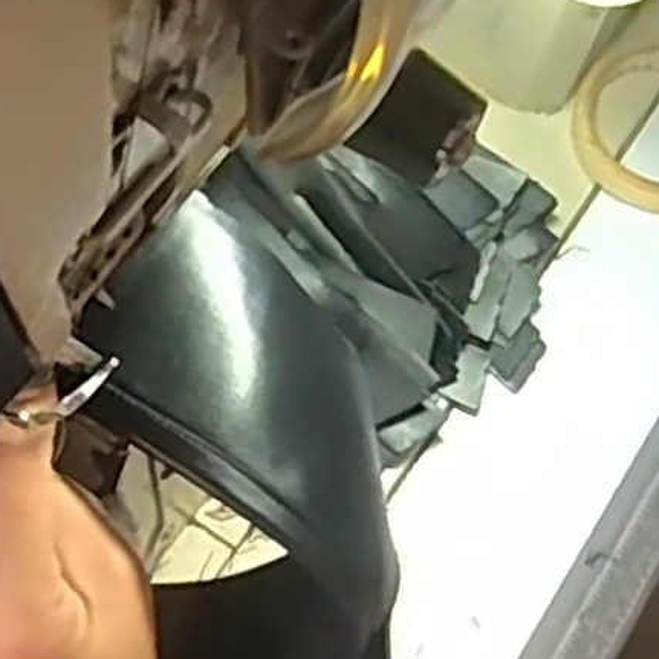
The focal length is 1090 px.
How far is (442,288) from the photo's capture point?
1.560 ft

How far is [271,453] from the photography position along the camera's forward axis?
0.290m

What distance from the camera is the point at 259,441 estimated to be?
29.0 cm

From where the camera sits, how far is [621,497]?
45.8cm

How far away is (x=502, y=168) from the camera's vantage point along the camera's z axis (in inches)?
18.69

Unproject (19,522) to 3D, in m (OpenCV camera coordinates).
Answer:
(-0.071, 0.045, 0.256)

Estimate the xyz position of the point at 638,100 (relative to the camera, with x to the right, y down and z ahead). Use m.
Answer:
(0.155, -0.114, 0.539)

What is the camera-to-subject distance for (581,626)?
44.8 cm

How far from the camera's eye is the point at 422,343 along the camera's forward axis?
18.23 inches

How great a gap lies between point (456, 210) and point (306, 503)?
212 millimetres

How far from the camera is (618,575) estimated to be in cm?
45.7

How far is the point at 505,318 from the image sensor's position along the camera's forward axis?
48.2cm

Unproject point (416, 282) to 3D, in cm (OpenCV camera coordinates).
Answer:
(3.9, -2.0, 47.4)
